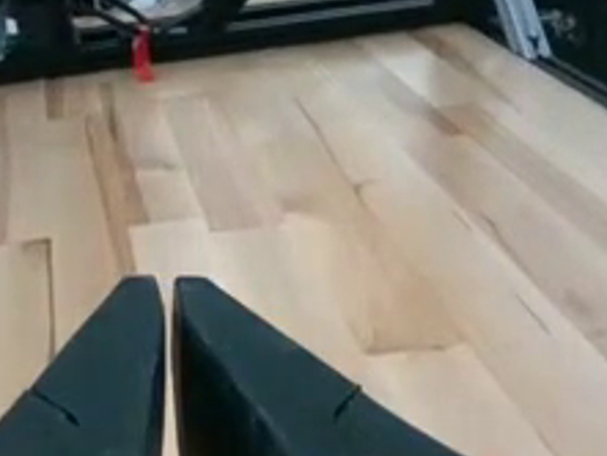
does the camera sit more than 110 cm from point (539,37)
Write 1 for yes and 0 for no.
0
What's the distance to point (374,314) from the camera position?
The camera is 42.9 cm from point (374,314).
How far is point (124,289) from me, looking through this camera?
Depth: 9.8 cm.
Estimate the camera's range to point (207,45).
That's 77.0 cm.
